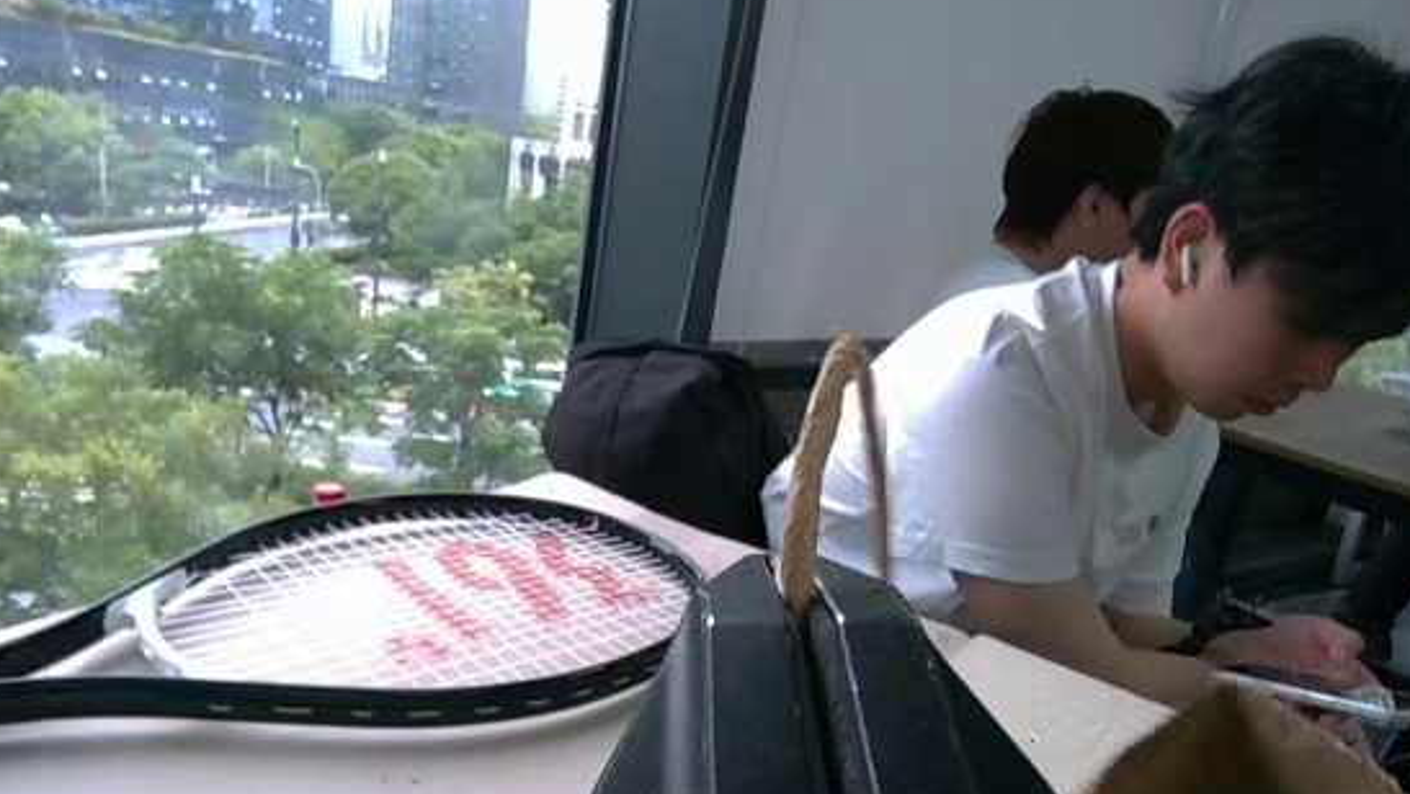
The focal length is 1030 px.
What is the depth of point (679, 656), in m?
0.079
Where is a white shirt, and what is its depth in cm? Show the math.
Location: (1029, 478)
Edges: (1045, 277), (1045, 581)
Span in the image = 581 - 277 = 304 px
Real span: about 25.4 cm
Distance = focal length * real span / span in the image = 1030 * 25.4 / 304 = 86.1 cm
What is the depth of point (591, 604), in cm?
63.1
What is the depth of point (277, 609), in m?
0.551
